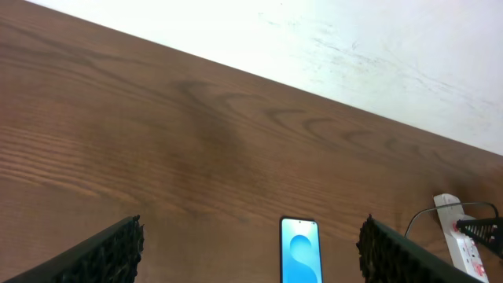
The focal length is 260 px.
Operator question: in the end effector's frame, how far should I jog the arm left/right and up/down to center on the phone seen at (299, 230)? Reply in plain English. To line the gripper up with the phone seen at (299, 230) in its own frame, it should move 8.3 centimetres to the right and 27.3 centimetres down.
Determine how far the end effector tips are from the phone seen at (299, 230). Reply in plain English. From the fingertips, the distance to the phone seen at (299, 230) comes to 39.3 centimetres.
